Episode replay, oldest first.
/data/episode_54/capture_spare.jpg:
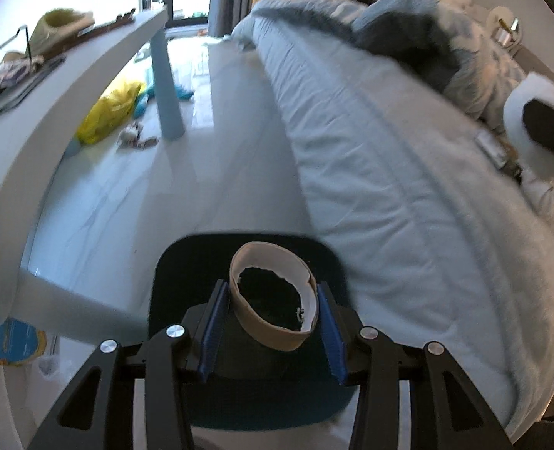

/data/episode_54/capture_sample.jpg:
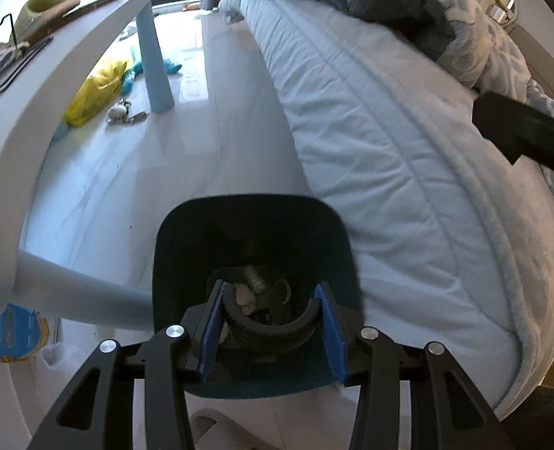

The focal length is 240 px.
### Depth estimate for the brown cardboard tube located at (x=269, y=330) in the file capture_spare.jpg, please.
9.9 cm

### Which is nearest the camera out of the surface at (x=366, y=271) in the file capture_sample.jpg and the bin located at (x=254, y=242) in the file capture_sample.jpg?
the surface at (x=366, y=271) in the file capture_sample.jpg

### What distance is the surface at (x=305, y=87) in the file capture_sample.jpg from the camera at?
34.5 cm

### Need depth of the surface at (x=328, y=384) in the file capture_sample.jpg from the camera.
19.7 cm

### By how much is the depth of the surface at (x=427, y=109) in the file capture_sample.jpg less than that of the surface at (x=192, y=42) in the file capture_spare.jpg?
111.6 cm

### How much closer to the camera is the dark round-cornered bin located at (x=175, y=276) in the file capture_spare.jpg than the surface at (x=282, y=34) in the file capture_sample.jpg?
15.1 cm

